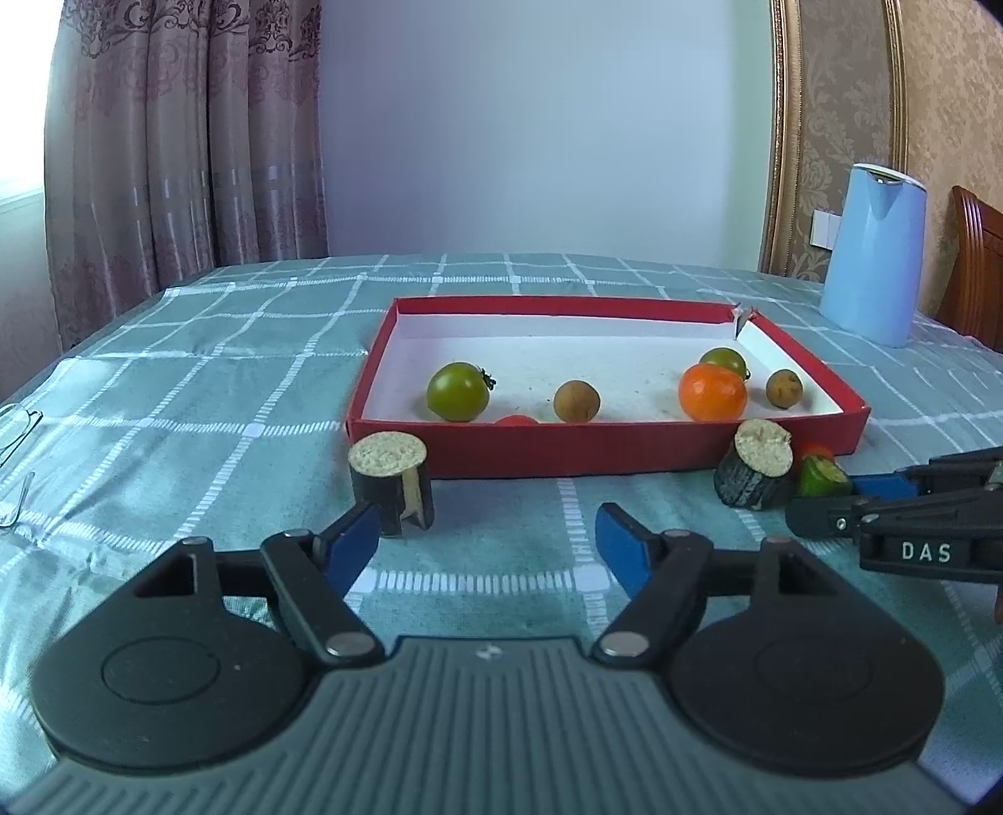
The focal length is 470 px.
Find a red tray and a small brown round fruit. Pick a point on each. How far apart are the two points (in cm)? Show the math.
Red tray: pixel (628, 346), depth ≈ 36.9 cm
Small brown round fruit: pixel (576, 400), depth ≈ 25.4 cm
Difference across the image ≈ 7.9 cm
Depth difference = 36.9 - 25.4 = 11.5 cm
Straight-line distance = √(difference across the image² + depth difference²) = √(7.9² + 11.5²) = 14.0 cm
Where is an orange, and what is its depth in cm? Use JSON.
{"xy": [712, 392], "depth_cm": 25.7}
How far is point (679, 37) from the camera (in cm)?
83.4
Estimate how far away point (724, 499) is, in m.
0.209
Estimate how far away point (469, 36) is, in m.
0.952
